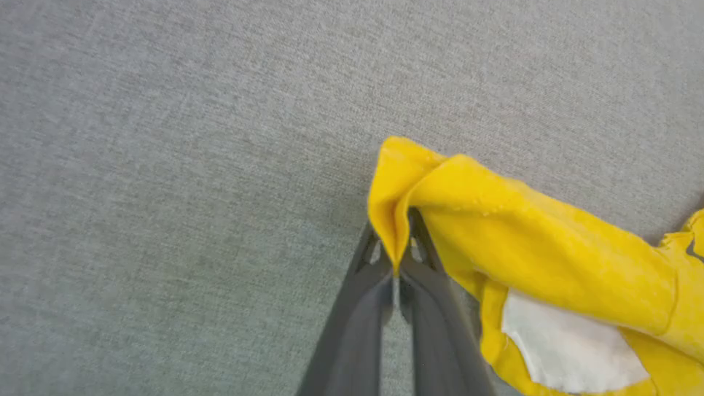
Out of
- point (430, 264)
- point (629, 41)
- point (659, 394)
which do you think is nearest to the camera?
point (430, 264)

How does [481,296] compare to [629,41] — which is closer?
[481,296]

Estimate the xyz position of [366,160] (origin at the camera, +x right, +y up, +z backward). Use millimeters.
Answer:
(6, 15, -143)

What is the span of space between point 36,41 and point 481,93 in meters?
0.17

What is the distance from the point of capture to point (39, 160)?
11.8 centimetres

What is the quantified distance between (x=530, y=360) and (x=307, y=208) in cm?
11.3

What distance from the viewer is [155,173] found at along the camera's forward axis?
0.413ft

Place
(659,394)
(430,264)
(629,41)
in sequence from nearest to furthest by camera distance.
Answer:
(430,264), (659,394), (629,41)

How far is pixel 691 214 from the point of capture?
0.592 feet

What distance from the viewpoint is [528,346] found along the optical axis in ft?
0.47

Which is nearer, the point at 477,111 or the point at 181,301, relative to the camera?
the point at 181,301

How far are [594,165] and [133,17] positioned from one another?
207mm

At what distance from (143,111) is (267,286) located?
0.243 ft

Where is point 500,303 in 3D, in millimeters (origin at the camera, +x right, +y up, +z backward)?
(61, -44, -143)

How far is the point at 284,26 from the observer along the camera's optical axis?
14.1cm

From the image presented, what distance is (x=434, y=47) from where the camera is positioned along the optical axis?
0.15 meters

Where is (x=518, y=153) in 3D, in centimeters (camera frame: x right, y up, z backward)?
(7.7, 2.1, -15.8)

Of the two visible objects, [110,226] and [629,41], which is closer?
[110,226]

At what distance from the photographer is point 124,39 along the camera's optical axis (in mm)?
126

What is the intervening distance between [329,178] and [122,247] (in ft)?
0.24

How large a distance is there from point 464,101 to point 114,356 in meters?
0.16

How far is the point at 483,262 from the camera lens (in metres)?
0.12

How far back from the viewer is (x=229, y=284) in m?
0.13
